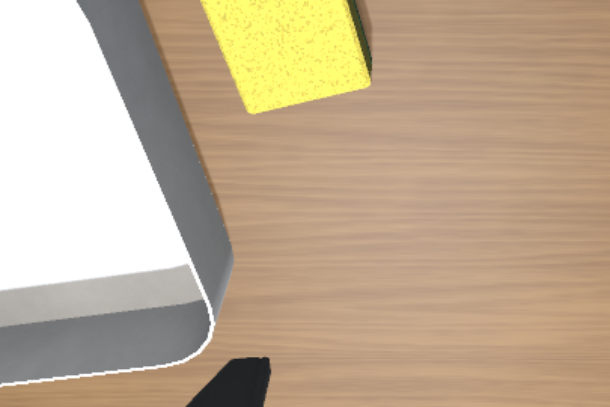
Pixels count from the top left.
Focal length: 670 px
how far left or right do the fingers have to go to be in line with the bin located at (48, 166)
=> For the fingers to line up with the bin, the hand should shift 217 mm to the left.
From the tips of the fingers, how far forward along the approach axis is the bin?
=> Depth-wise, along the approach, the bin lies in front of the fingers by 237 mm.
